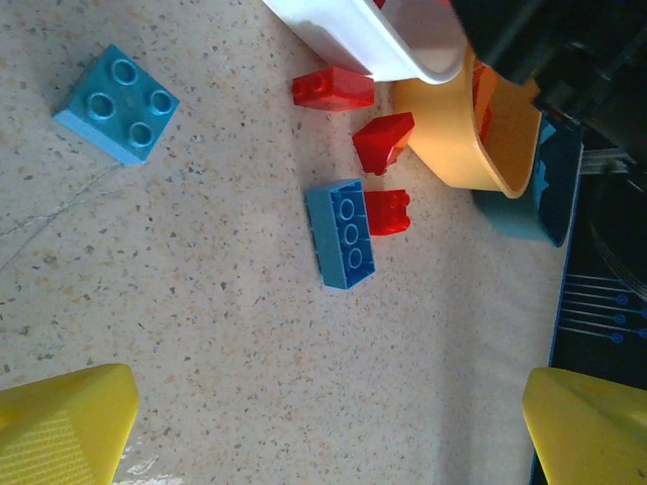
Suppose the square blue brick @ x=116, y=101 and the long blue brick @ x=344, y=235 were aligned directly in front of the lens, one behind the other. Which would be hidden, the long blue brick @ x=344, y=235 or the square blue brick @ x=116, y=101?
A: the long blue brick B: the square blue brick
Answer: A
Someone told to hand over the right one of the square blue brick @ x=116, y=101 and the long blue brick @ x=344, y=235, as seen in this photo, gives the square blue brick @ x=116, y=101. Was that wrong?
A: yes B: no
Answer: A
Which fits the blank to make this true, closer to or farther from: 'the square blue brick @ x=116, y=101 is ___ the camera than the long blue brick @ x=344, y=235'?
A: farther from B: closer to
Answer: B
